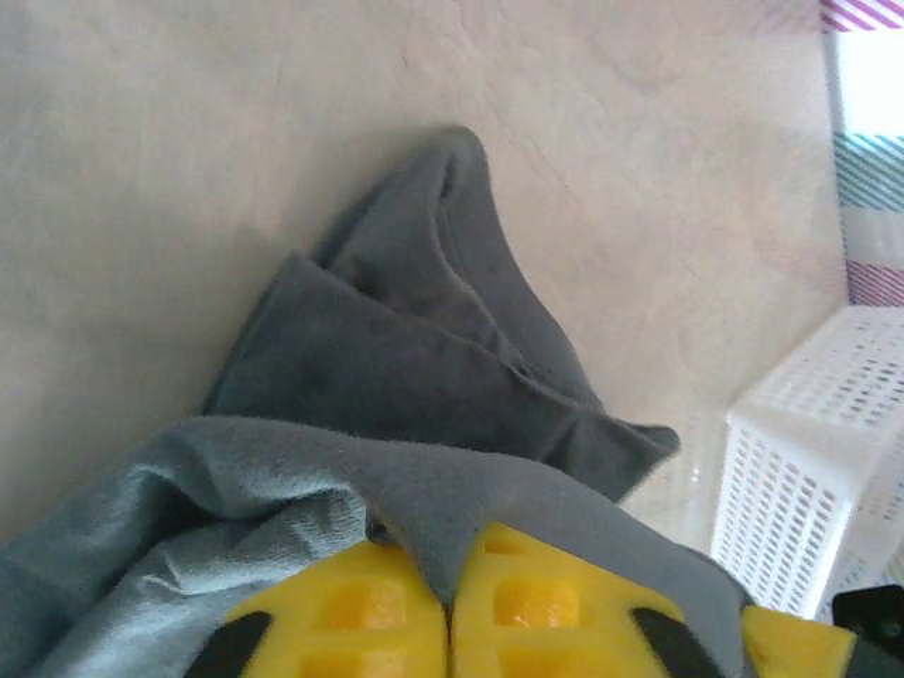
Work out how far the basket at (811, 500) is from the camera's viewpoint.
about 37.6cm
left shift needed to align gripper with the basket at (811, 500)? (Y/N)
N
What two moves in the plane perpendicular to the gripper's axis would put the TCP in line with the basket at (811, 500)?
right: 25.2cm, then down: 19.1cm
